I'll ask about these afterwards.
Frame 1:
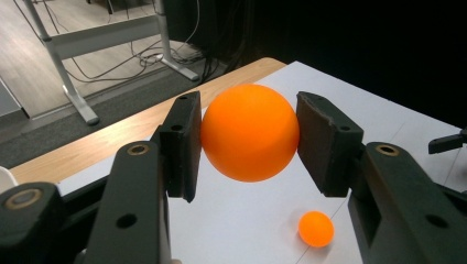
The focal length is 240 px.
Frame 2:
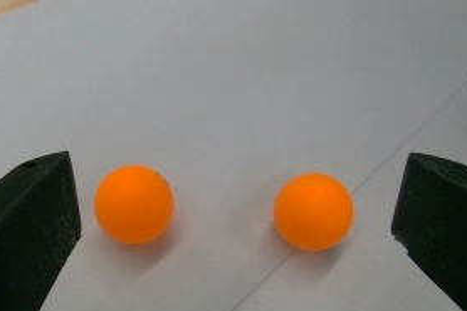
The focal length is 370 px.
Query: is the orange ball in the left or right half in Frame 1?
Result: right
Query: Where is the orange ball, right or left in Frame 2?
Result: left
